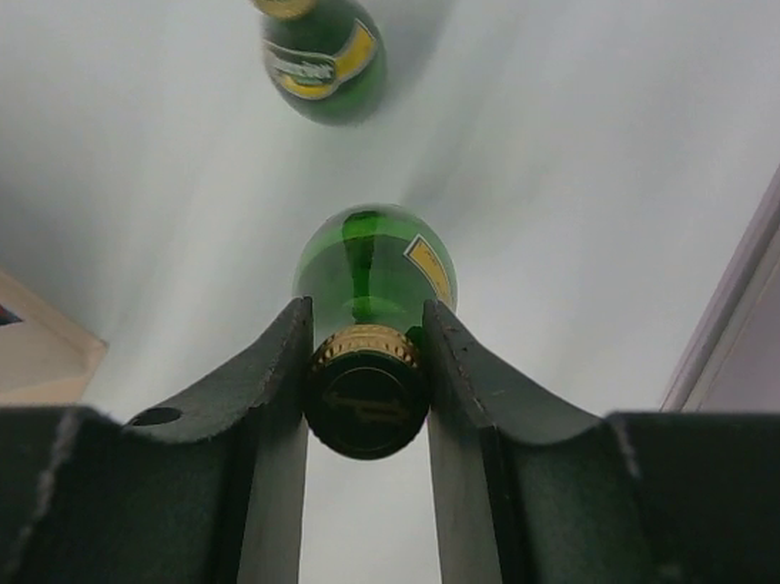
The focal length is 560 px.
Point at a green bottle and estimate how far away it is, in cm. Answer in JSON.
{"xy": [325, 60], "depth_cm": 26.2}
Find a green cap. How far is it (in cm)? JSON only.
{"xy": [365, 388], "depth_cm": 11.7}
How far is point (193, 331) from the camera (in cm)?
40.6
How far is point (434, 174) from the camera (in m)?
0.39
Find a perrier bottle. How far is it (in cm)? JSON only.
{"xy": [372, 264], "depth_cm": 18.4}
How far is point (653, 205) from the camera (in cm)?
37.8
